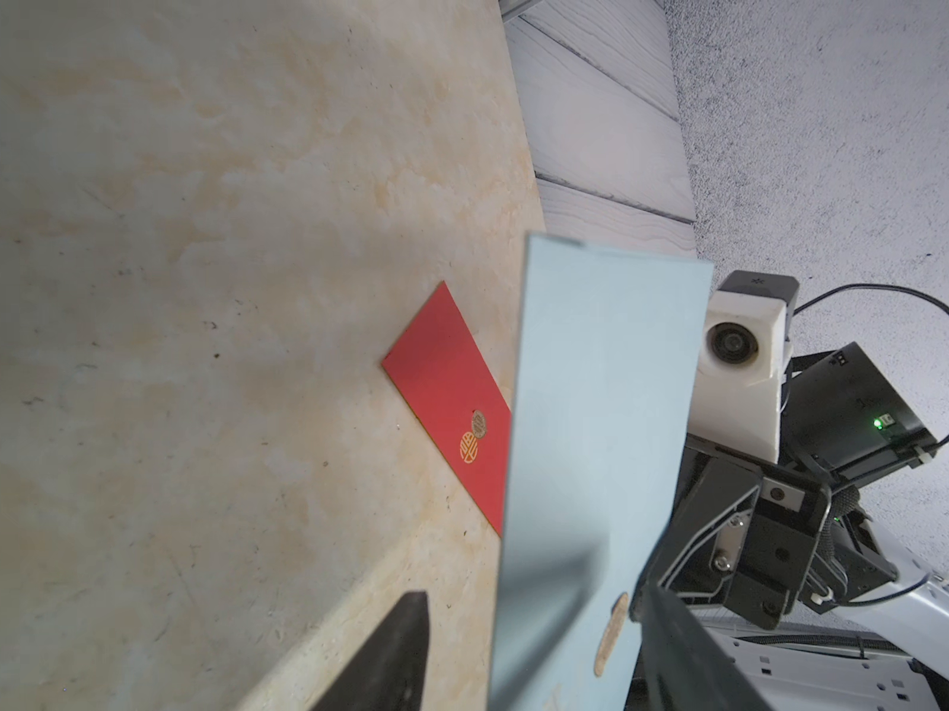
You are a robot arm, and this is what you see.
> Horizontal alignment with the red envelope @ 436,368 requires moving which way, left or right?
left
> How much farther forward along the tool axis is the red envelope @ 436,368 than the fingertips? Round it. Write numbers in words.
nine inches
